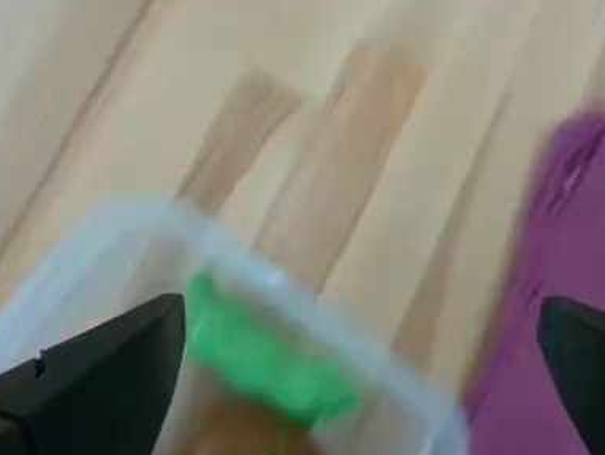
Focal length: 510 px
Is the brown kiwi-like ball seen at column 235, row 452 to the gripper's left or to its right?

left

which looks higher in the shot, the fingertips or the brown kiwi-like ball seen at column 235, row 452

the fingertips

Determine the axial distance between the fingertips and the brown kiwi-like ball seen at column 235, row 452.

about 6.9 centimeters

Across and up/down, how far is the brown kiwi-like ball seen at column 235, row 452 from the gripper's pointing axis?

left 4.4 centimeters and down 10.2 centimeters

